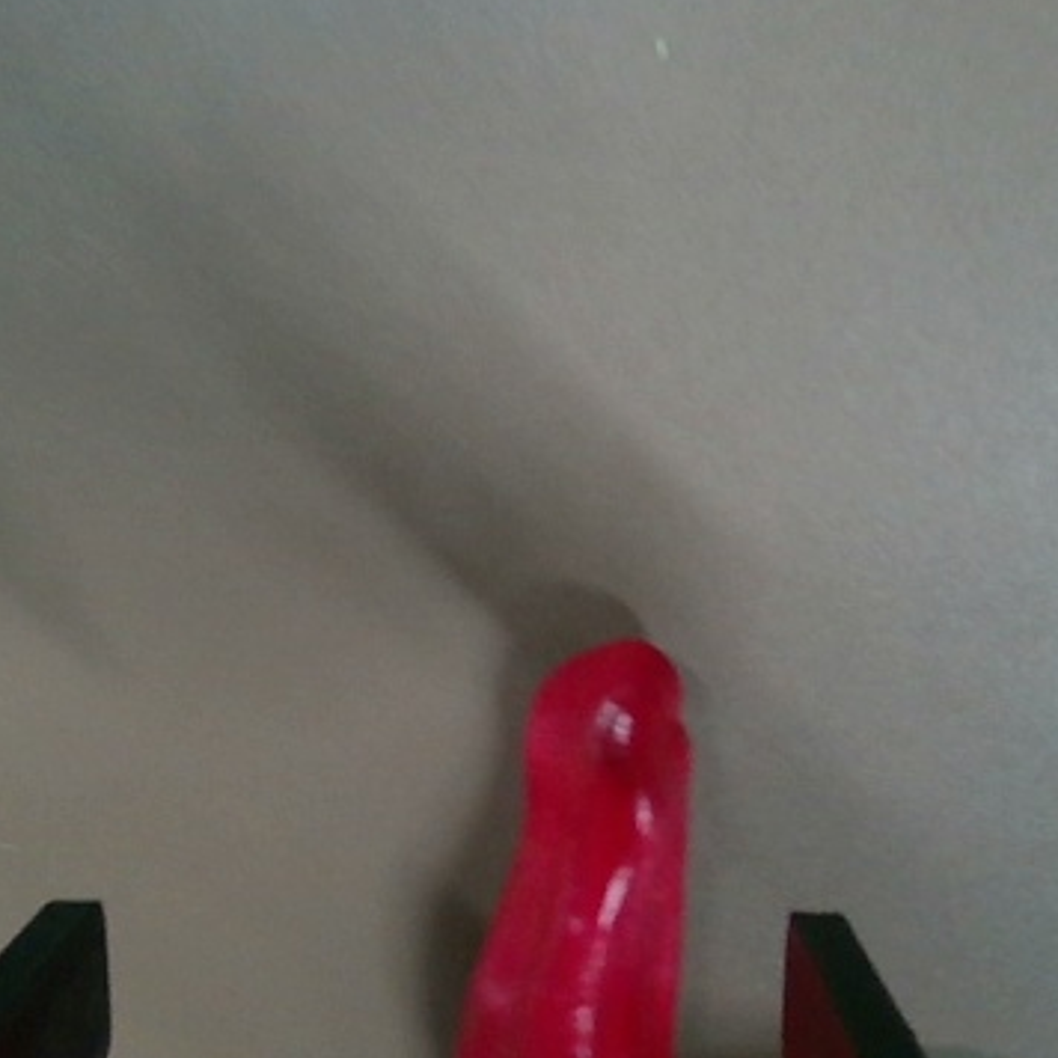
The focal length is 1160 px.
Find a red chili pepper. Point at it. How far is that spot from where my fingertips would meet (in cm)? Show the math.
Where the fingertips would meet: pixel (448, 983), depth ≈ 16.4 cm
Red chili pepper: pixel (566, 1038), depth ≈ 18.6 cm
Forward = object depth − fingertip depth = 18.6 − 16.4 = 2.2 cm
Right of the fingertips ≈ 1.8 cm
Down from the fingertips ≈ 1.7 cm
Straight-line distance = √(forward² + right² + down²) = √(2.2² + 1.8² + 1.7²) = 3.3 cm
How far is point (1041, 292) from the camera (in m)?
0.181
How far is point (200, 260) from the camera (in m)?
0.198
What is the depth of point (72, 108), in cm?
19.5
